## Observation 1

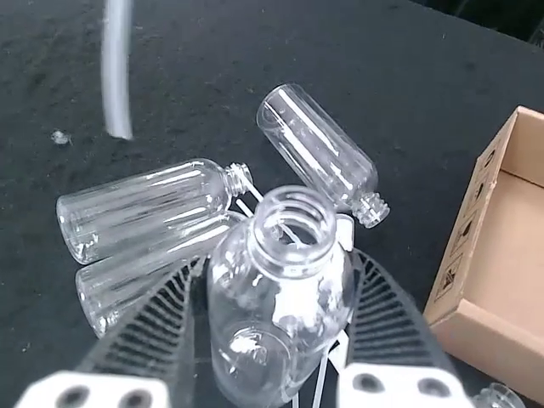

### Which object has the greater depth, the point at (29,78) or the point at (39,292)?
The point at (29,78).

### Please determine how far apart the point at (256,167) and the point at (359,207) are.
7.4 centimetres.

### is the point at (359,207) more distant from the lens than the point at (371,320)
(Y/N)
Y.

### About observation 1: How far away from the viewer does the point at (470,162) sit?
26.8 centimetres.

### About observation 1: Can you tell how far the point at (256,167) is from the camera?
26.1 centimetres.

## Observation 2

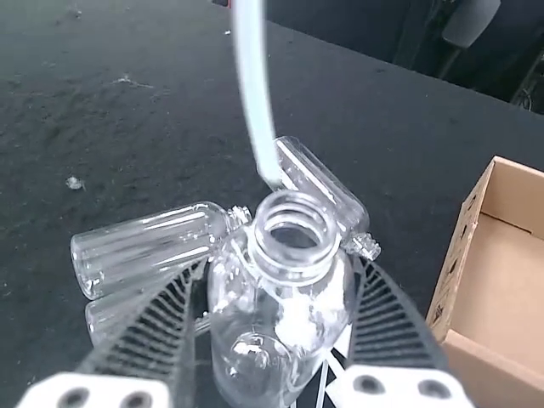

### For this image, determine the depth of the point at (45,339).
22.5 centimetres.

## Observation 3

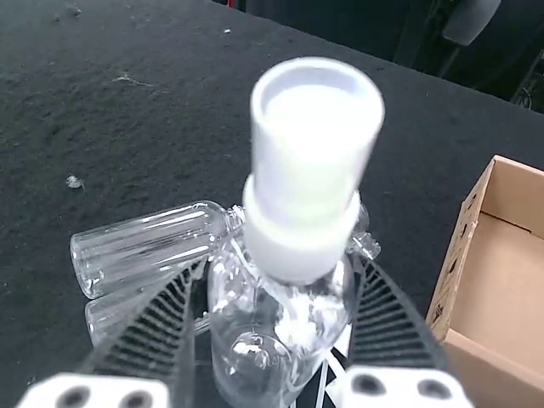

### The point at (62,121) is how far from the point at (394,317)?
32.8 centimetres.

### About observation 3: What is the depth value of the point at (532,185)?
25.1 centimetres.

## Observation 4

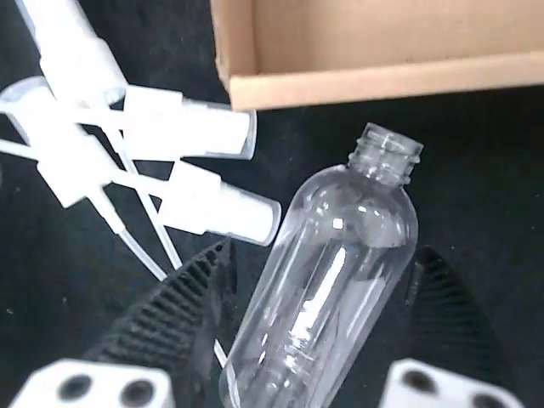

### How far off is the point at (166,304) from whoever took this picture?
10.1 centimetres.

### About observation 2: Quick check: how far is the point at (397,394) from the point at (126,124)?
31.2 centimetres.

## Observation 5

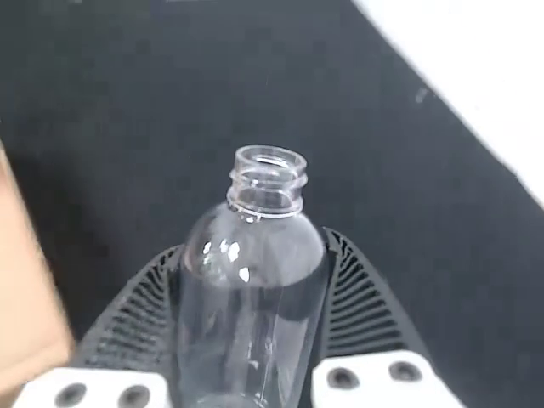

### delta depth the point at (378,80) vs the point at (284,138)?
6.7 centimetres.

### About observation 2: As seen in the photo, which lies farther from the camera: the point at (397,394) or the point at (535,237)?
The point at (535,237).

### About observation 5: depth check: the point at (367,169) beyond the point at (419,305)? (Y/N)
Y.

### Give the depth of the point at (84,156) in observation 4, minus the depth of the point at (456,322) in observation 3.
-10.0 centimetres.

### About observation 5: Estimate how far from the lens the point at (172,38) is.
32.3 centimetres.

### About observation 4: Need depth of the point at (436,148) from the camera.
13.6 centimetres.

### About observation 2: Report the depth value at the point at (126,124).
33.2 centimetres.

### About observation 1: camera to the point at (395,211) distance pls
24.8 centimetres.

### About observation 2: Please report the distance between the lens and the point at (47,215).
27.6 centimetres.

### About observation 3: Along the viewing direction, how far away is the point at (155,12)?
43.7 centimetres.

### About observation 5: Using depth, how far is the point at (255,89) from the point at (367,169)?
11.2 centimetres.

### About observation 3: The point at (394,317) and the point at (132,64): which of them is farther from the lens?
The point at (132,64).

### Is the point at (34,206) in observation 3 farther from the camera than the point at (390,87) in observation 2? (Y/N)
N.

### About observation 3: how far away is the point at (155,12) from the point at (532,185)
40.5 centimetres.

